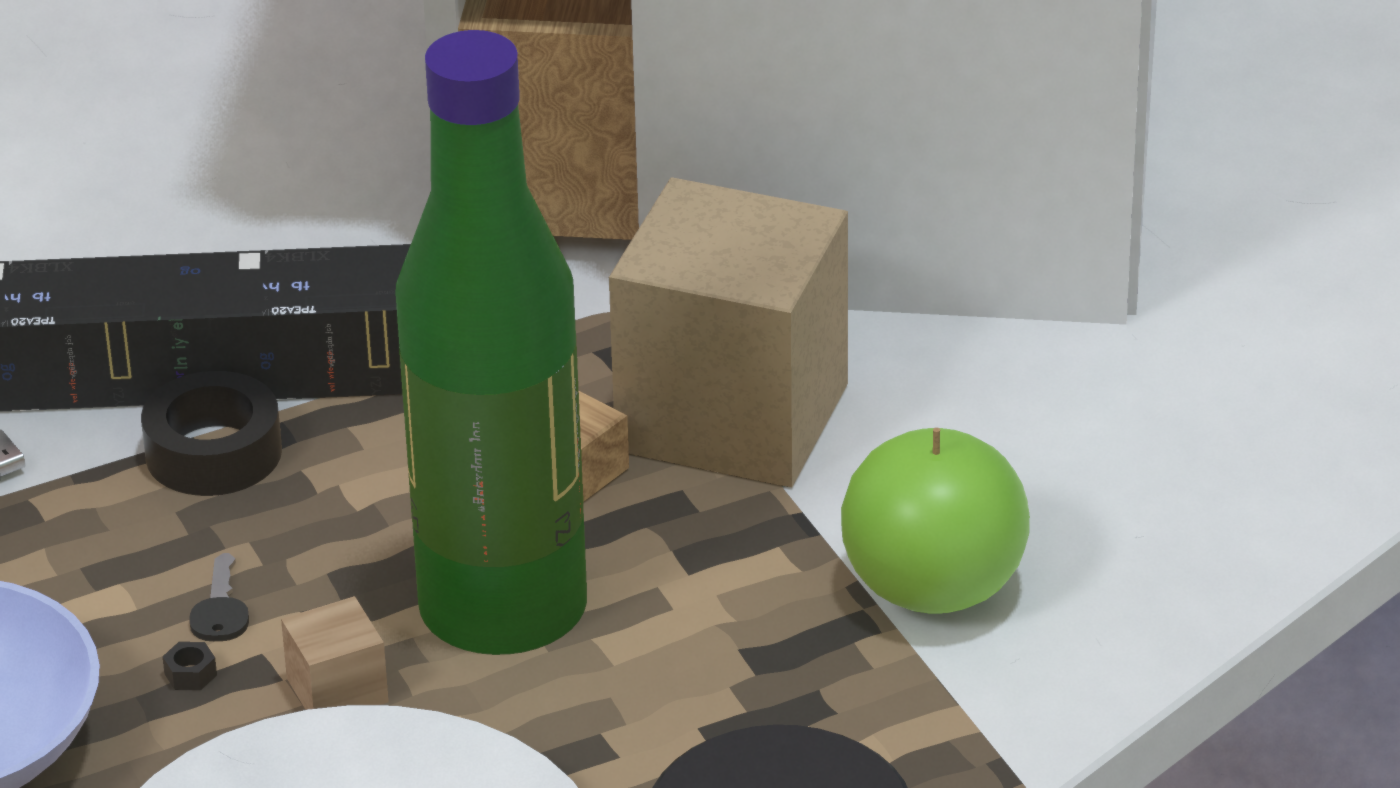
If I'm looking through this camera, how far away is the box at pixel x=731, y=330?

approximately 1.66 m

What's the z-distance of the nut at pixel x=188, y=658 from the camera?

approximately 1.62 m

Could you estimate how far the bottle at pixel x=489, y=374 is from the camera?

approximately 1.55 m

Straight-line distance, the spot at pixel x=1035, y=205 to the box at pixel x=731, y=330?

approximately 0.15 m

